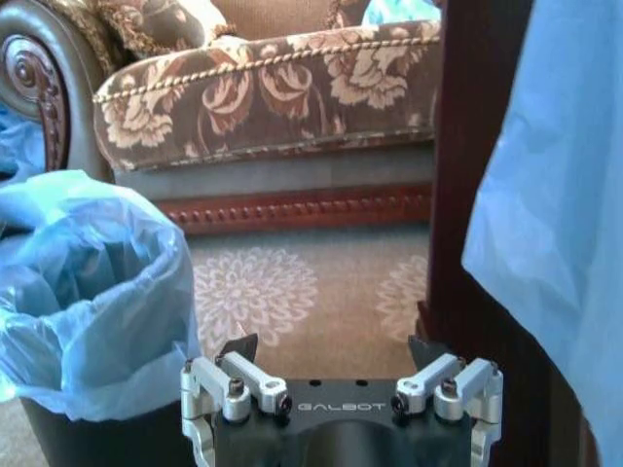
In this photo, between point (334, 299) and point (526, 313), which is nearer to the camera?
point (526, 313)

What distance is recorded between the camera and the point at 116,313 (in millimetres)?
343

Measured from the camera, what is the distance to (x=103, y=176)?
96.5cm

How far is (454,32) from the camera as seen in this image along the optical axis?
47.6 centimetres

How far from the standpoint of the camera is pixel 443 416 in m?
0.122

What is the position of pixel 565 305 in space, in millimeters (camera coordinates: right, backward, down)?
(174, -219, 34)

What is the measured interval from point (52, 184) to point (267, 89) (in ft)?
1.576

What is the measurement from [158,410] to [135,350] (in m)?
0.073

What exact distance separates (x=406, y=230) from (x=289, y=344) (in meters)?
0.548

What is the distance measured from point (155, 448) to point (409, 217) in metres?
0.752

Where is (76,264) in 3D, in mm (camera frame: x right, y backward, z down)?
(-352, -466, 27)

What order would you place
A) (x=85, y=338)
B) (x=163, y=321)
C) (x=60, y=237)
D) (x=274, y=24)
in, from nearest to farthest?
1. (x=85, y=338)
2. (x=163, y=321)
3. (x=60, y=237)
4. (x=274, y=24)

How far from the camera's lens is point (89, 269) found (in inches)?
18.55

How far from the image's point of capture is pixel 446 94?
0.504 m

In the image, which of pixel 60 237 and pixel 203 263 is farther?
pixel 203 263

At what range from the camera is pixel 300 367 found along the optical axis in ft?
2.105

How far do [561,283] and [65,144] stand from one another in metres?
1.180

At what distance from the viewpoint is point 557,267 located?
221 mm

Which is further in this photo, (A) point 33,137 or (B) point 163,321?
(A) point 33,137

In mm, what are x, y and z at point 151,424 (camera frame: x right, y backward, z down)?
(-207, -399, 176)

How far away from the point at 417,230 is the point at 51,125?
1136mm

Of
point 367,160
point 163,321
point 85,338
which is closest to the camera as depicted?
point 85,338

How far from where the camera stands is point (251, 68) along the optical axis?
2.597 ft
